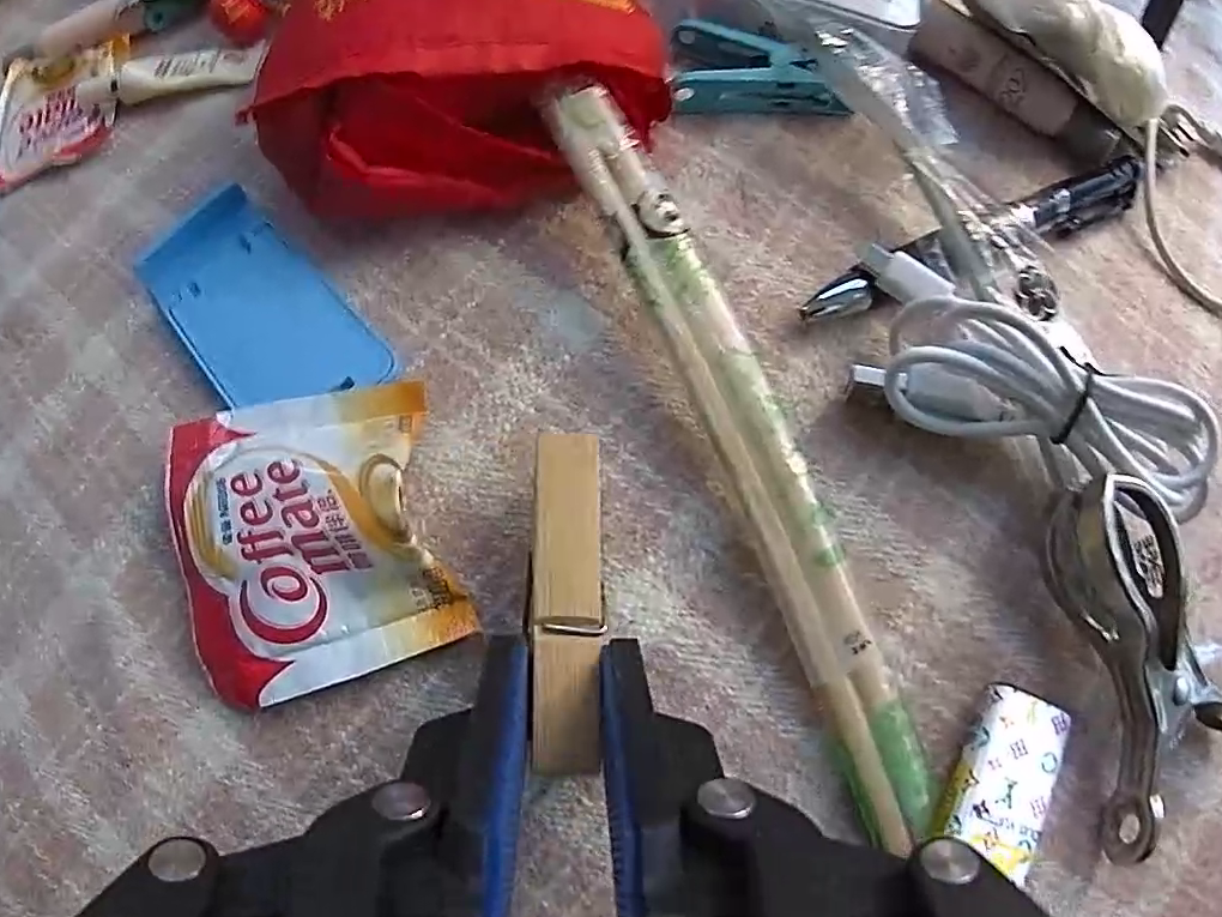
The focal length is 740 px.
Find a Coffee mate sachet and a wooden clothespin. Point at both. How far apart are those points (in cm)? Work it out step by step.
Coffee mate sachet: at (304, 535), depth ~ 13.2 cm
Wooden clothespin: at (567, 554), depth ~ 11.8 cm
Offset across the image ~ 4.9 cm
Depth offset = 13.2 - 11.8 = 1.4 cm
Straight-line distance = sqrt(offset across the image**2 + depth offset**2) = sqrt(4.9**2 + 1.4**2) = 5.1 cm
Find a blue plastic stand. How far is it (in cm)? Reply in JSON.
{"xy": [261, 297], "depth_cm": 16.1}
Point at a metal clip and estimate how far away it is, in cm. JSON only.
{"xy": [1131, 590], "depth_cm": 11.0}
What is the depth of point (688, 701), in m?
0.13
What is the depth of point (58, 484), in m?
0.15
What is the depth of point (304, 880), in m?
0.06
